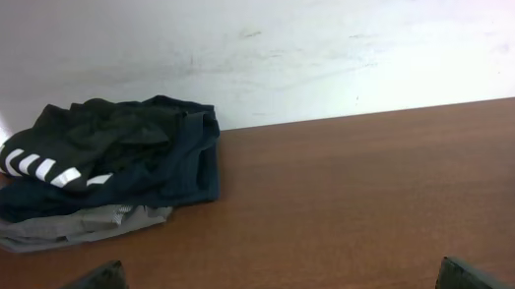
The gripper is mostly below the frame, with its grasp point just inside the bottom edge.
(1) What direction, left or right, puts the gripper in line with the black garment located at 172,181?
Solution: The side of the gripper that the black garment located at 172,181 is on is the left.
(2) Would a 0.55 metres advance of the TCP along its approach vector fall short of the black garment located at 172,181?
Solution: No
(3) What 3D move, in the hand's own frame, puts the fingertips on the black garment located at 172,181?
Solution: In the end effector's own frame, reaching the black garment located at 172,181 takes a move of 0.139 metres to the left, 0.123 metres down and 0.275 metres forward.
